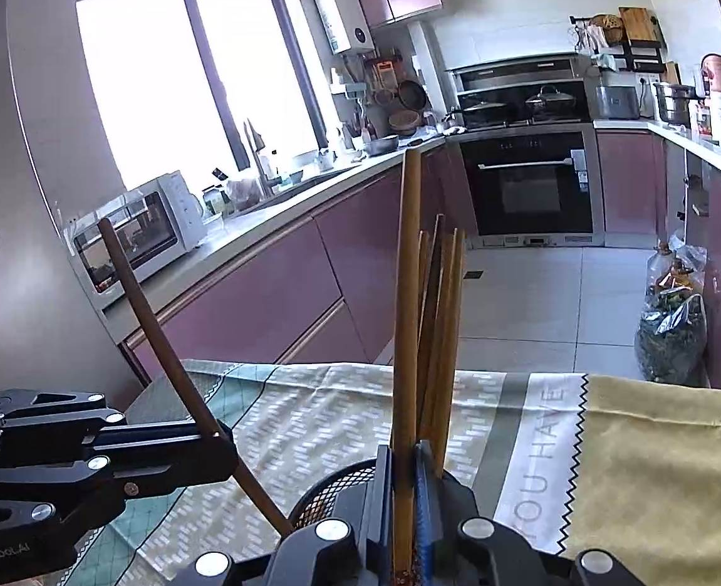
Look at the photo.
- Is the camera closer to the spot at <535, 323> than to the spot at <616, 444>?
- no
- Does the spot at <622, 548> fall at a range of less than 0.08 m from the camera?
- no
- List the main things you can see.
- Black grippers, brown wooden sticks, a black mesh holder, a patterned cloth, a microwave, a built-in oven, pots and pink-purple cabinets.
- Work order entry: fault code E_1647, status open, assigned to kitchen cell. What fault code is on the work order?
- The fault code is E_1647.
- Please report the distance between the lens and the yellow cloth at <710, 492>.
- 0.15 m
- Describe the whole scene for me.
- Black gripper hardware is in the foreground, with thin brown sticks held in or near it over a dark mesh holder on a patterned cloth. Behind that is a kitchen with glossy pink-purple cabinets, a bright window on the left and a stove at the back. Bagged items and clear bottles sit on the tiled floor at the right.
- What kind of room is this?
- A home kitchen
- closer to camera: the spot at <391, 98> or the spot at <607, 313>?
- the spot at <607, 313>
